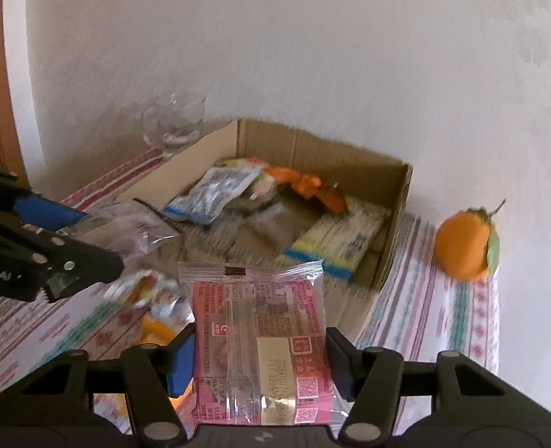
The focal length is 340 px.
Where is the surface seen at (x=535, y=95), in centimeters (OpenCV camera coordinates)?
(30.8, -16.1, 29.3)

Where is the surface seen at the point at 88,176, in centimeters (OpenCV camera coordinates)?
(-47.8, -13.2, 77.6)

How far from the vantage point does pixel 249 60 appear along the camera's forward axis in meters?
0.449

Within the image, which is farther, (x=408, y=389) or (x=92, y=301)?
(x=92, y=301)

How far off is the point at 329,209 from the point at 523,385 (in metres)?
0.526

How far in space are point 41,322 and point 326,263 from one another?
10.80 inches

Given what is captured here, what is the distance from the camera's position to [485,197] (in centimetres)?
38.7

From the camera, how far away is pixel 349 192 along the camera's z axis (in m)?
0.461

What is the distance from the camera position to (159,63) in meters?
0.516

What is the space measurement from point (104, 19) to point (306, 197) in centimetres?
53.3

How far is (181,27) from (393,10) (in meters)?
0.322

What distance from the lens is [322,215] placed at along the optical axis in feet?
1.277

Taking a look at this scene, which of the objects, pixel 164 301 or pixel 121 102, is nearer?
pixel 164 301

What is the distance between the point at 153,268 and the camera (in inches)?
12.50

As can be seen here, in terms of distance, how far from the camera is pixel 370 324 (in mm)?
302

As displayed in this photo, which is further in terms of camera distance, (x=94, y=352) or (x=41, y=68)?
(x=41, y=68)

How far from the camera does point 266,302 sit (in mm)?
138

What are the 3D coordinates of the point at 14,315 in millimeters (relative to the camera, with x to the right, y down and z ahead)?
(-257, 84, 252)

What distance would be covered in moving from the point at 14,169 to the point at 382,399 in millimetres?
1063

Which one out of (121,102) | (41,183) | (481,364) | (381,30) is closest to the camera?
(481,364)

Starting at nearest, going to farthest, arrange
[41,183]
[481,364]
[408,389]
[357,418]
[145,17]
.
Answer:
[357,418]
[408,389]
[481,364]
[145,17]
[41,183]

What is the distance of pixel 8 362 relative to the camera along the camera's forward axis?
0.692 ft

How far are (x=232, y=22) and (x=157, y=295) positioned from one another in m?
0.388
